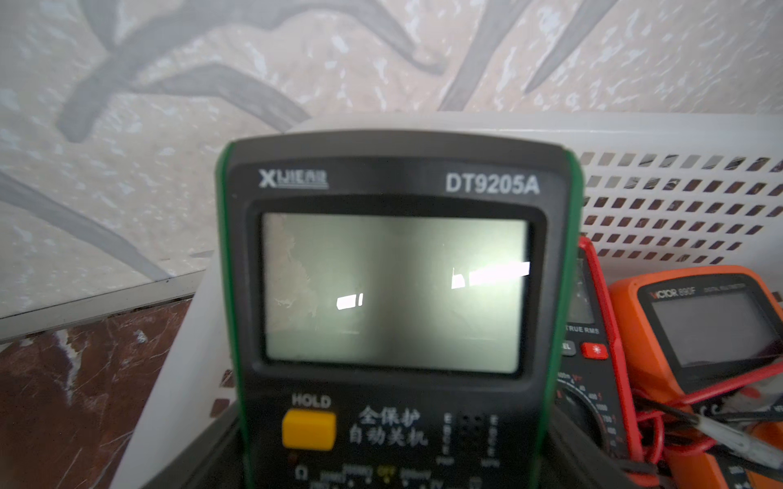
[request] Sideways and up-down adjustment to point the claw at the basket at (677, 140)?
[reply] right: 14.7 centimeters / up: 6.9 centimeters
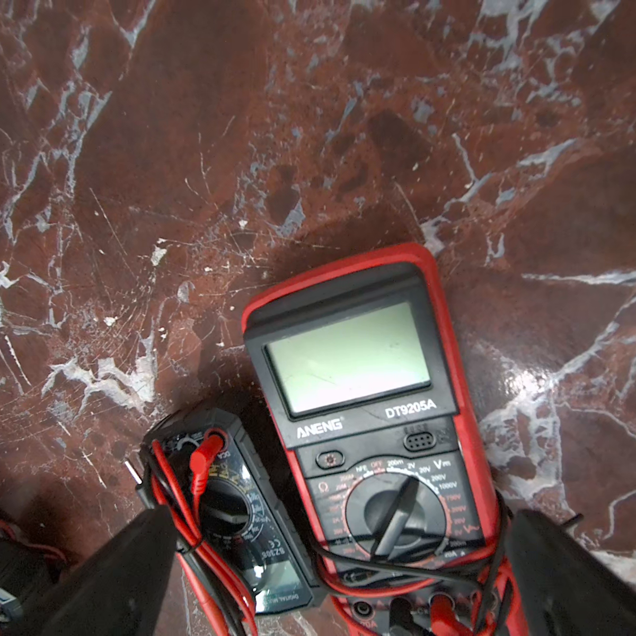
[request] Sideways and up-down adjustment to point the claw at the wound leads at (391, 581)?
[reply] right: 2.4 centimeters / down: 8.4 centimeters
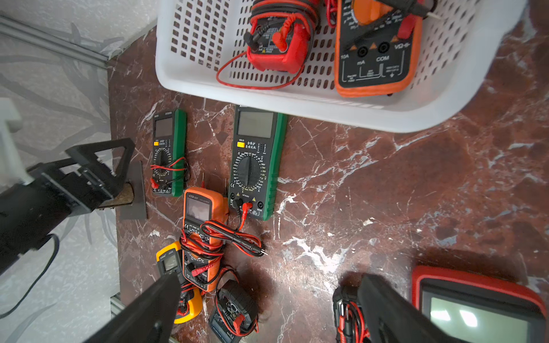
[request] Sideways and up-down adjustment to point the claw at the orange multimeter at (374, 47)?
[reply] right: 10.6 centimeters / up: 10.6 centimeters
